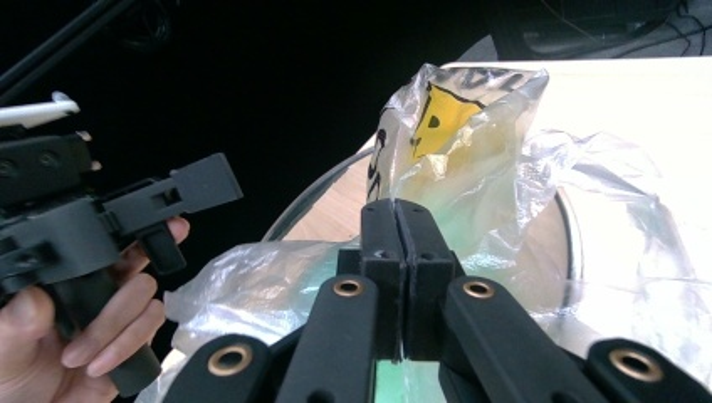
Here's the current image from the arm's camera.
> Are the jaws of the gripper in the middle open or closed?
Closed, or nearly so
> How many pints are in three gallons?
There are 24 pints in three gallons.
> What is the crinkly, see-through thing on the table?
It is clear plastic wrapping, like a plastic bag.
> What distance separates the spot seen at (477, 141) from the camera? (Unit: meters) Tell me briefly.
The spot seen at (477, 141) sits 0.159 m from the camera.
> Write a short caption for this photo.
Black gripper over crumpled clear plastic on a table
